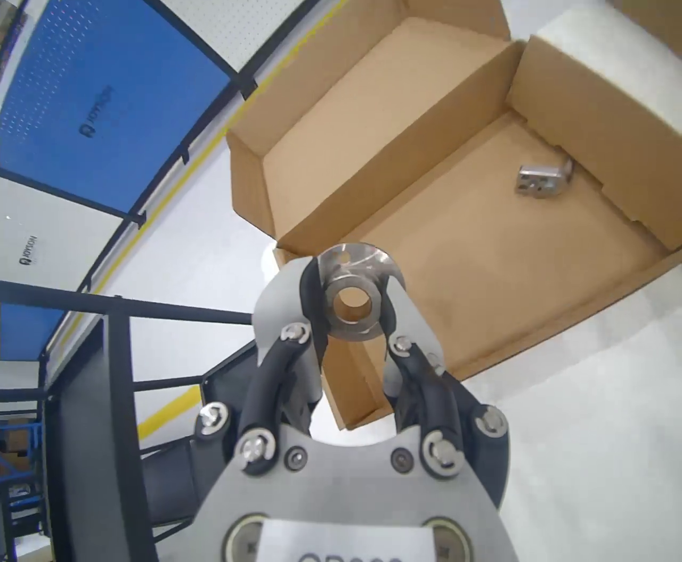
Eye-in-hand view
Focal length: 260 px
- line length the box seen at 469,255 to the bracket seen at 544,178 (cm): 9.3
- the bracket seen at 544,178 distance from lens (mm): 219
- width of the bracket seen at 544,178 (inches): 1.1
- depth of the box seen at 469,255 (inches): 9.7
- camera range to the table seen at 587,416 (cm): 18.1
